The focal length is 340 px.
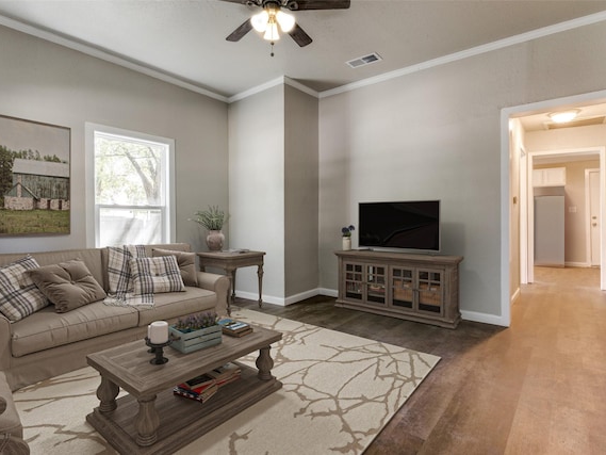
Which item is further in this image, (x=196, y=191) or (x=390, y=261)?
(x=196, y=191)

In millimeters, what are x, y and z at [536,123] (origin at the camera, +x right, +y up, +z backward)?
(3804, 1705, -5648)

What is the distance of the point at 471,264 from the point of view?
393cm

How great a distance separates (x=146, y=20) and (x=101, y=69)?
101 cm

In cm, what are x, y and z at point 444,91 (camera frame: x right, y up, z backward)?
(167, 161, -409)

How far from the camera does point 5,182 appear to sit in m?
3.16

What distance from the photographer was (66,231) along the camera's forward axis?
358cm

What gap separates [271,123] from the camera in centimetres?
478

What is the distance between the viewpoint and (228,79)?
4.62 m

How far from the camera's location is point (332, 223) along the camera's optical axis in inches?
202

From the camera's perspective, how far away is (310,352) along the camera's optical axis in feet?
9.84

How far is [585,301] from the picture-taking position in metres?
4.81

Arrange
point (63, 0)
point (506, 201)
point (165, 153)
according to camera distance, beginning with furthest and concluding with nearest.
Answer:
point (165, 153) > point (506, 201) > point (63, 0)

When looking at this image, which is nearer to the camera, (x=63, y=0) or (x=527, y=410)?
(x=527, y=410)

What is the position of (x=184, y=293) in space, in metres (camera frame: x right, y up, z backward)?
(-1.18, -0.66, -3.43)

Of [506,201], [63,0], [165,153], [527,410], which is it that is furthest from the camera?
[165,153]

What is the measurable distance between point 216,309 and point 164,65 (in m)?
3.00

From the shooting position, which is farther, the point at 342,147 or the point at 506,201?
the point at 342,147

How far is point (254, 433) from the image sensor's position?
6.17ft

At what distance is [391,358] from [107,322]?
231 cm

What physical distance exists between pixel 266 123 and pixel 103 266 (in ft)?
9.06

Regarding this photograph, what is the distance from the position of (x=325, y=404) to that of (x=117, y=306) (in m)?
1.91

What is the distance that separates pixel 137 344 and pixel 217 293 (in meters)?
1.56
